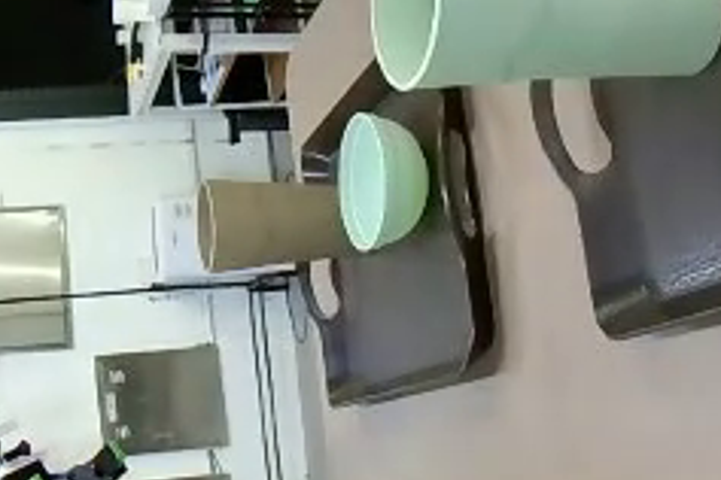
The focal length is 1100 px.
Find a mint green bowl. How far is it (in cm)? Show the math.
Position in the image: (384, 165)
Opposite edges: (384, 120), (384, 244)
Size in the image = 244 − 120 = 124 px
Physical size ≈ 9.8 cm
Depth = focal length × physical size / size in the image = 1100 × 9.8 / 124 = 86.9 cm
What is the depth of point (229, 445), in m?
4.43
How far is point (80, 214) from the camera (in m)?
4.32
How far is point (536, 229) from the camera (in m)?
0.73
